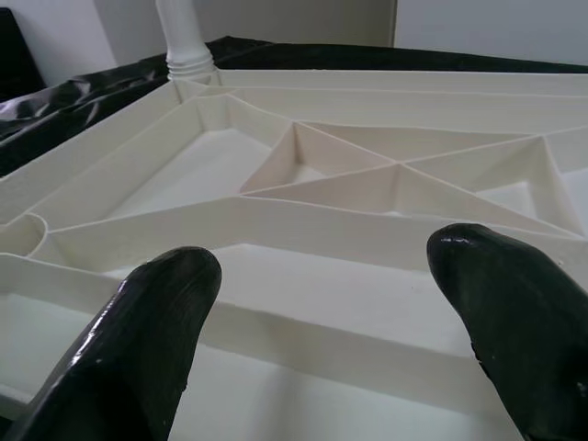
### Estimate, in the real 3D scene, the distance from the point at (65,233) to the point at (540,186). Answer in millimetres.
235 millimetres

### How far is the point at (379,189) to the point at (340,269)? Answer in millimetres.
51 millimetres

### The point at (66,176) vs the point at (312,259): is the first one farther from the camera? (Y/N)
Y

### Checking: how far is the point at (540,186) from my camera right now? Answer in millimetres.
189 millimetres

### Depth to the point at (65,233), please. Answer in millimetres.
175 millimetres

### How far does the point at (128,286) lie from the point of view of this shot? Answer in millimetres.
71 millimetres

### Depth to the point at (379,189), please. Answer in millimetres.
192 millimetres

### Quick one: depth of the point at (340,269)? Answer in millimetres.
168 millimetres

